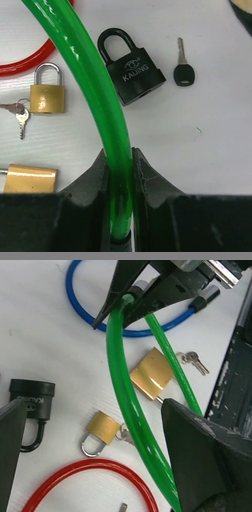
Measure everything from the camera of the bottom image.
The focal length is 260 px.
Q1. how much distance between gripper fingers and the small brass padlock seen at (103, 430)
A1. 0.195 metres

